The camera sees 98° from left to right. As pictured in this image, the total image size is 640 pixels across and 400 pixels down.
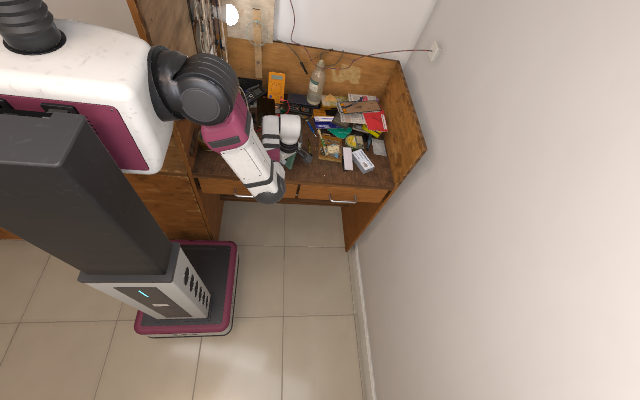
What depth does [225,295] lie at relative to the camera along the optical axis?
4.234ft

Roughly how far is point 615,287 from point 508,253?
0.673ft

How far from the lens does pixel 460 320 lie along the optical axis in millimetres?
797

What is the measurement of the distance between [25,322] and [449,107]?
201.8cm

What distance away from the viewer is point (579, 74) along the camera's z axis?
52.3 cm

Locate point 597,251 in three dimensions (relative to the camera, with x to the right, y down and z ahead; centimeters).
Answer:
(47.6, 8.8, 47.9)

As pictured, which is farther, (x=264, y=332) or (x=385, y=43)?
(x=264, y=332)

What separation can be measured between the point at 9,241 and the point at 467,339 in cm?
213.1

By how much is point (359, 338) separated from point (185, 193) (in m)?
1.166

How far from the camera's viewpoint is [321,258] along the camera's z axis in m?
1.726

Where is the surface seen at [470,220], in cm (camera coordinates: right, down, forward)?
(42.0, 5.7, 78.0)

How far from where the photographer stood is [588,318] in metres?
0.487

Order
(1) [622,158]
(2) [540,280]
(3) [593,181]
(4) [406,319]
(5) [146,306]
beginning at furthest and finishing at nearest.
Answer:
(4) [406,319] > (5) [146,306] > (2) [540,280] > (3) [593,181] > (1) [622,158]

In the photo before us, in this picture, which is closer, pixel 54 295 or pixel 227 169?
pixel 227 169

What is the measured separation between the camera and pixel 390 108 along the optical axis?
4.016 ft

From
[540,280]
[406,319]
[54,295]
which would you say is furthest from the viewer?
[54,295]

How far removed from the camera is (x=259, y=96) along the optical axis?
121.2 centimetres

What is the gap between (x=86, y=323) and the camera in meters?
1.335

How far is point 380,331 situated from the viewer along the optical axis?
131.7 centimetres

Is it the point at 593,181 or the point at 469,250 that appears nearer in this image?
the point at 593,181

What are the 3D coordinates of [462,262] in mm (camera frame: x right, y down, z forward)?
(409, 179, 802)

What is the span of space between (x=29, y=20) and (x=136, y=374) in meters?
1.457

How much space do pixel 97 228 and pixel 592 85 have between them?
89.2 cm
